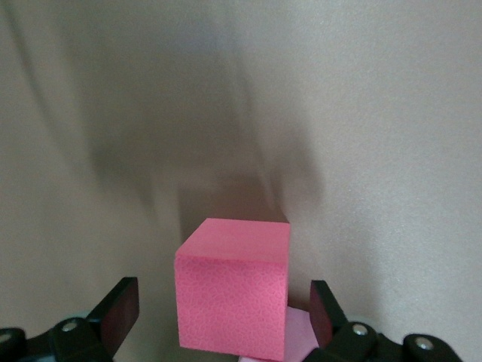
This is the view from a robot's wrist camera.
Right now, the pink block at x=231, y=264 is 0.024 m from the gripper tips.
